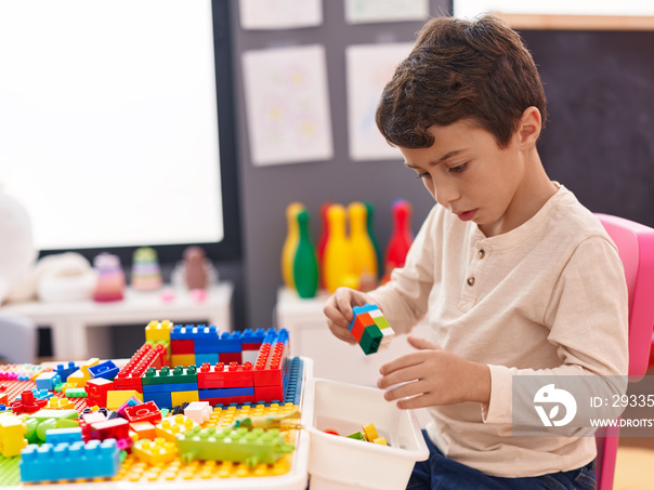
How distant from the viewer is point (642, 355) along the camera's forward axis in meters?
0.89

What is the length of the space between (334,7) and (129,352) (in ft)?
4.63

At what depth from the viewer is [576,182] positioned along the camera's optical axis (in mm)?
1972

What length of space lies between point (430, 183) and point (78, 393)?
538 millimetres

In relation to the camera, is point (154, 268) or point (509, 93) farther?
point (154, 268)

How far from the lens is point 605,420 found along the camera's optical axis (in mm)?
810

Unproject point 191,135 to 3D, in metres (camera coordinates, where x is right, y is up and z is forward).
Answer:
(-0.48, 0.39, 2.33)

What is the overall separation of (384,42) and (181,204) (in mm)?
918

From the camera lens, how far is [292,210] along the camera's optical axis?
2074 millimetres

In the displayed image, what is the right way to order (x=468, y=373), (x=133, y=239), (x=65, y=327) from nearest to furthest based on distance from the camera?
1. (x=468, y=373)
2. (x=65, y=327)
3. (x=133, y=239)

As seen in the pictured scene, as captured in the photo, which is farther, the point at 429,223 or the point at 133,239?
the point at 133,239

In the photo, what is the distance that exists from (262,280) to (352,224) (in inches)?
16.1

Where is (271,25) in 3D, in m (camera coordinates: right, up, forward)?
(-0.18, 0.71, 2.11)

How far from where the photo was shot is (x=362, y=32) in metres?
2.13

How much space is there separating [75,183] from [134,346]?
0.63m

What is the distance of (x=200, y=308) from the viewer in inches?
79.4

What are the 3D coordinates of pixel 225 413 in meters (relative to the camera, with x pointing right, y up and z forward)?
(-0.11, -0.19, 0.73)

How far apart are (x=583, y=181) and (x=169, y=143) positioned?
140 cm

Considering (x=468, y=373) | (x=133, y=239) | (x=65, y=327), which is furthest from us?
(x=133, y=239)

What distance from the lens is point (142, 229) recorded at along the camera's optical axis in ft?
7.83

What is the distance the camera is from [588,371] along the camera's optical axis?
792 millimetres

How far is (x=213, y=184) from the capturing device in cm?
237
